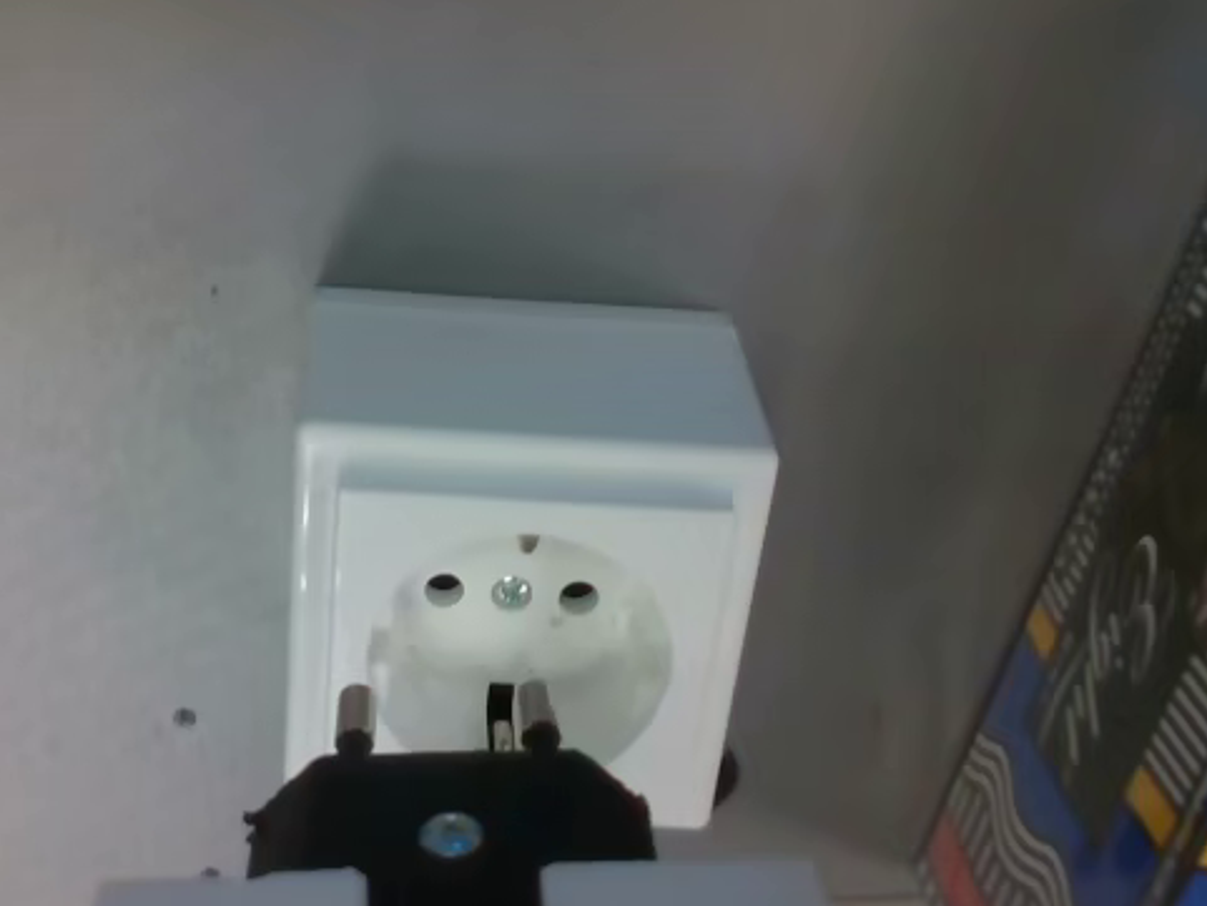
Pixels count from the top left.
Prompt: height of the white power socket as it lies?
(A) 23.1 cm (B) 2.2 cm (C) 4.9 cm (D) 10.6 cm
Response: C

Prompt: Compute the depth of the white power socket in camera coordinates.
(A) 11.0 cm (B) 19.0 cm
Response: B

